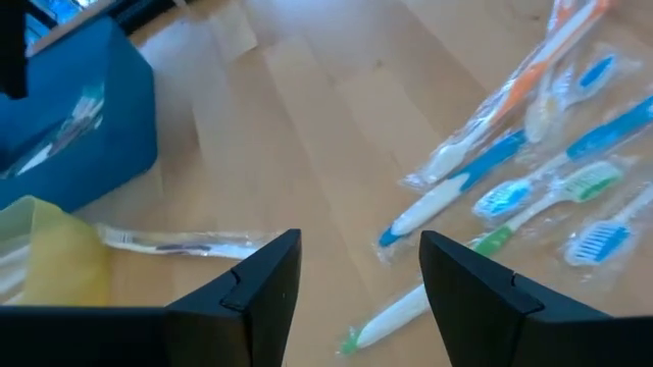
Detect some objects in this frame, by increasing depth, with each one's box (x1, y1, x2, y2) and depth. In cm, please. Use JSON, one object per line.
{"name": "blue toothbrush", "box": [564, 187, 653, 266], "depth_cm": 17.5}
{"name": "green toothbrush", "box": [472, 161, 622, 257], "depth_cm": 18.8}
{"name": "blue toothbrush", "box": [473, 96, 653, 218], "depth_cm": 20.1}
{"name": "blue toothbrush", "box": [378, 129, 526, 248], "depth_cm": 21.2}
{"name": "orange toothbrush", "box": [423, 0, 613, 184], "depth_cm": 23.1}
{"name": "yellow container", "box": [0, 197, 110, 306], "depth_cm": 24.9}
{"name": "blue box", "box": [0, 17, 157, 211], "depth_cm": 30.3}

